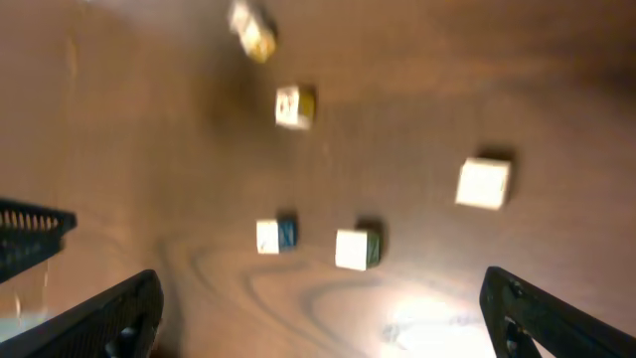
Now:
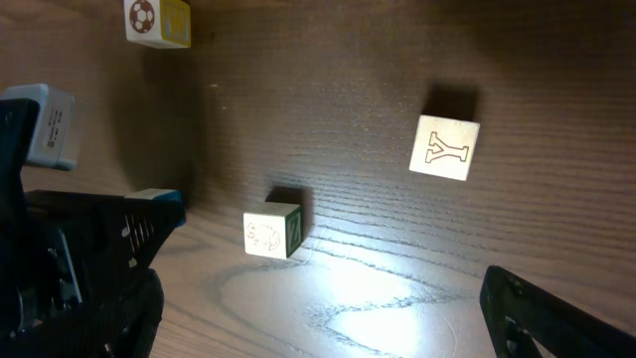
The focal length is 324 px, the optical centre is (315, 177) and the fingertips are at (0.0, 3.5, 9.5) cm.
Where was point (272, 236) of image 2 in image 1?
[356, 250]
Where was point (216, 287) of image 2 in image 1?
[309, 301]
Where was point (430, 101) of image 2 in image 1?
[478, 154]
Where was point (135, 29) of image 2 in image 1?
[282, 114]
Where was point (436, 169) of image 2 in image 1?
[476, 199]
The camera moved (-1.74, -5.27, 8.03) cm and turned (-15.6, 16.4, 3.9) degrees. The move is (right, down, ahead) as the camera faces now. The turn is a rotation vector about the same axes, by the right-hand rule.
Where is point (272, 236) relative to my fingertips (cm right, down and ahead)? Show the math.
Same point in image 1: (356, 250)
Lens distortion: small
With the camera's turn undone = (356, 250) rotated by (15.6, -16.4, -3.9) degrees = (264, 160)
Parallax in y = 160 - 236 = -76 px
Pixels from centre = 160 - 177 = -17 px
Depth = (focal length * move down - pixels from centre * move ahead) / parallax = (324 * (-5.27) - (-17) * 8.03) / (-76) = (-1707.48 - (-136.51)) / (-76) = -1570.97 / (-76) = 20.7 cm
Right of the camera = (x - centre x) * depth / focal length = (272 - 315) * 20.7 / 324 = -2.7 cm
Down from the camera = (y - centre y) * depth / focal length = (236 - 177) * 20.7 / 324 = 3.8 cm
From the fingertips = (right, down, depth) - fingertips = (-2.7, 3.8, 20.7) - (0.0, 3.5, 9.5) = (-2.7, 0.3, 11.2) cm
Between the fingers? no
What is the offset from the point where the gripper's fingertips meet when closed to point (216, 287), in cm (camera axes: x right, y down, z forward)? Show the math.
Same point in image 1: (309, 301)
Lens distortion: small
With the camera's turn undone = (309, 301) rotated by (15.6, -16.4, -3.9) degrees = (222, 213)
Parallax in y = 213 - 287 = -74 px
Pixels from centre = 213 - 177 = 36 px
Depth = (focal length * move down - pixels from centre * move ahead) / parallax = (324 * (-5.27) - 36 * 8.03) / (-74) = (-1707.48 - 289.08) / (-74) = -1996.56 / (-74) = 27.0 cm
Right of the camera = (x - centre x) * depth / focal length = (216 - 315) * 27.0 / 324 = -8.2 cm
Down from the camera = (y - centre y) * depth / focal length = (287 - 177) * 27.0 / 324 = 9.2 cm
From the fingertips = (right, down, depth) - fingertips = (-8.2, 9.2, 27.0) - (0.0, 3.5, 9.5) = (-8.2, 5.7, 17.5) cm
Between the fingers? no
